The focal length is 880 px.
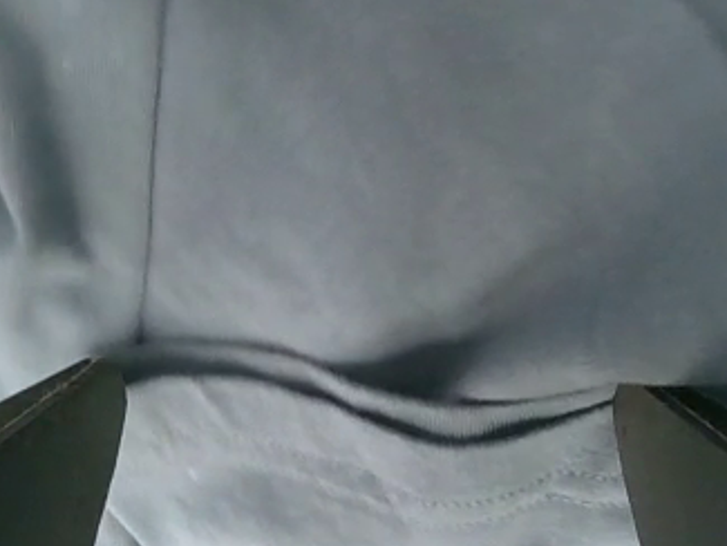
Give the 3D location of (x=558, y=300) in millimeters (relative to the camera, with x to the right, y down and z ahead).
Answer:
(30, 4, 133)

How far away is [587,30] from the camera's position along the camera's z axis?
11.6cm

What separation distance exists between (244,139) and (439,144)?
33 millimetres

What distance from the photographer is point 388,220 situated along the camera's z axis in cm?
13.7

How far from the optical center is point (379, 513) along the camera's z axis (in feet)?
0.542

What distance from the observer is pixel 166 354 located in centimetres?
16.9

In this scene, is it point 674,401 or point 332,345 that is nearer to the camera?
point 674,401

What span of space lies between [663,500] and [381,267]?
55 millimetres

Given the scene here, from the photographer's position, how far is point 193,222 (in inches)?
6.05

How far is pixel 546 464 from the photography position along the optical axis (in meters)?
0.147

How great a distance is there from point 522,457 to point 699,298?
0.042m

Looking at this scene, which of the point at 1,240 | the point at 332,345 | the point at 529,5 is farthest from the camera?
the point at 1,240

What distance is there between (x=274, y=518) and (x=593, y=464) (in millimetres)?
66

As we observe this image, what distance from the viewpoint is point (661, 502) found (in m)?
0.128

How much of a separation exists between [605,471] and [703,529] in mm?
36

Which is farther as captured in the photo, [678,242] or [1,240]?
[1,240]

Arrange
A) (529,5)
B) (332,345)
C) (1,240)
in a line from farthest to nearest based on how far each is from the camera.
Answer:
(1,240) → (332,345) → (529,5)

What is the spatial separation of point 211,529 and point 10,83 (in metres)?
0.098

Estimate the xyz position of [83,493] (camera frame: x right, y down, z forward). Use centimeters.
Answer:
(-4.2, 3.3, 13.3)

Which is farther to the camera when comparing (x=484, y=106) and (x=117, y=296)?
(x=117, y=296)

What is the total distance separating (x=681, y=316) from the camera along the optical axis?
12.6 cm

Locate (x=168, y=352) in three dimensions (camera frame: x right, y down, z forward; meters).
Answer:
(-0.037, 0.015, 0.169)

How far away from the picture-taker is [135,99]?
0.485ft
